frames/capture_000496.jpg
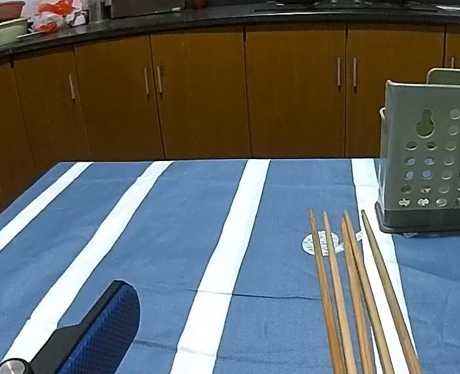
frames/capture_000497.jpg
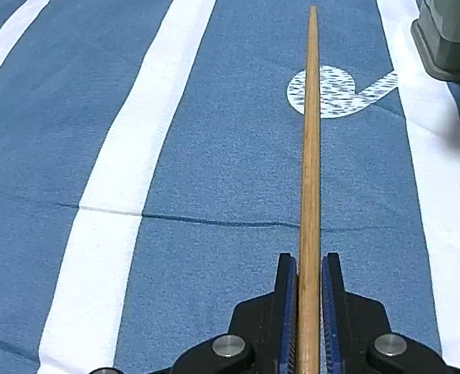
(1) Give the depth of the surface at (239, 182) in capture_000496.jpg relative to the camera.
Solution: Roughly 0.5 metres.
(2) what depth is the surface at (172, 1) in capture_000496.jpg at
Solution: Roughly 1.9 metres.
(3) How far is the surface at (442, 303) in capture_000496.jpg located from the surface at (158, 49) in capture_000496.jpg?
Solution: Roughly 1.5 metres.
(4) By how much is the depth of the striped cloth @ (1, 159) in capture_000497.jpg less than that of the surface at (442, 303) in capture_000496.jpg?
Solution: 0.1 metres.
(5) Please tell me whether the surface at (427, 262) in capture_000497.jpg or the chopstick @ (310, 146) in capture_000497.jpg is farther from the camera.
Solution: The chopstick @ (310, 146) in capture_000497.jpg.
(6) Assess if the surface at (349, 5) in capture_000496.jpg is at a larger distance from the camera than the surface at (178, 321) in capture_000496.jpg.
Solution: Yep.
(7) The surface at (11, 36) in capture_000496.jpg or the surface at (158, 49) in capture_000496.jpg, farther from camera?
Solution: The surface at (11, 36) in capture_000496.jpg.
